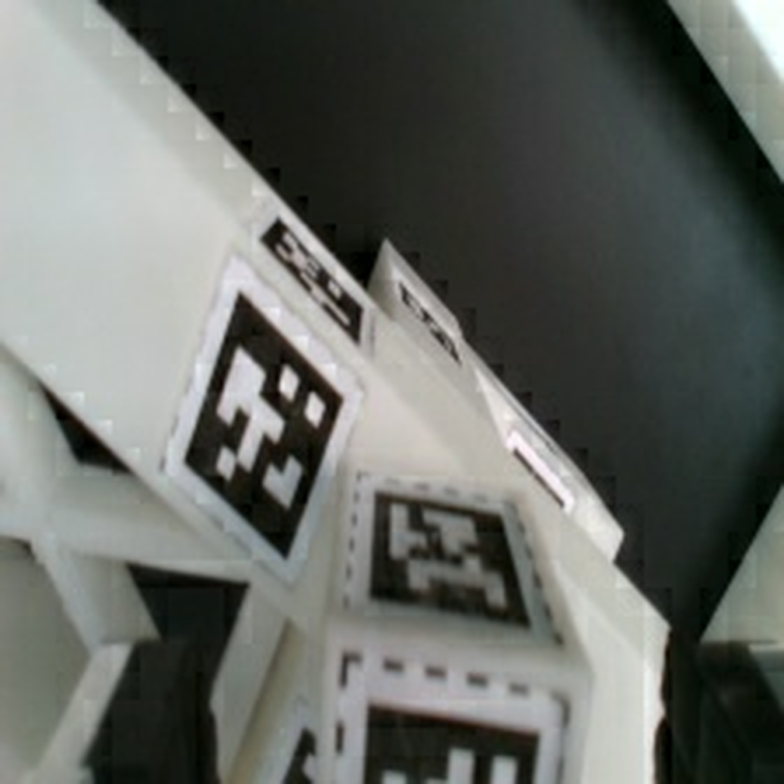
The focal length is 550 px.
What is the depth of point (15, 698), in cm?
11.6
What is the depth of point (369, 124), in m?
0.18
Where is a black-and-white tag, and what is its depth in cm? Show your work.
Position in the image: (264, 418)
Endpoints: (188, 394), (341, 445)
Size in the image = sqrt((341 - 188)^2 + (445 - 394)^2) = 161 px
Real size: about 2.8 cm
Depth = focal length * real size / size in the image = 550 * 2.8 / 161 = 9.6 cm
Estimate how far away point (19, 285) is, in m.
0.09
